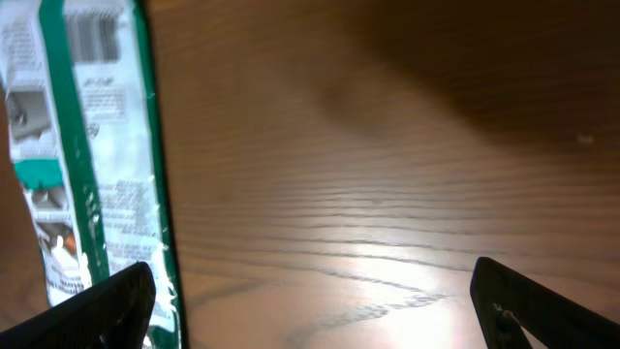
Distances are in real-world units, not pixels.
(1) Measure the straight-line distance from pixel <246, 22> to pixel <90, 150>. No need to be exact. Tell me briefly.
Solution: It comes to 14 cm.
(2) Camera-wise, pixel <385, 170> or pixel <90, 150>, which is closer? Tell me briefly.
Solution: Pixel <385, 170>.
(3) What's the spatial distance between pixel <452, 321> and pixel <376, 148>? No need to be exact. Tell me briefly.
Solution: Looks like 10 cm.
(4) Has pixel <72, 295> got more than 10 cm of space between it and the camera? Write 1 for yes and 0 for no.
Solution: 1
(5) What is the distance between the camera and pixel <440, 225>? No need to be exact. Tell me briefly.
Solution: The depth is 16 cm.
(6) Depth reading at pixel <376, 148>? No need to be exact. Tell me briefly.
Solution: 16 cm or so.
